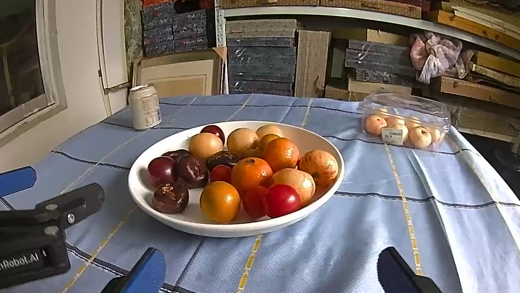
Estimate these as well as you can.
Input: Width of the smaller tomato near (280, 199) please.
Output: That'd be about 3.0 centimeters.
Input: Please tell me whether the smaller tomato near (280, 199) or the orange tomato near (282, 154) is farther from the camera.
Output: The orange tomato sits farther back.
Input: What distance is the plate near (238, 228) from the camera at?
Output: It's about 19.9 centimeters away.
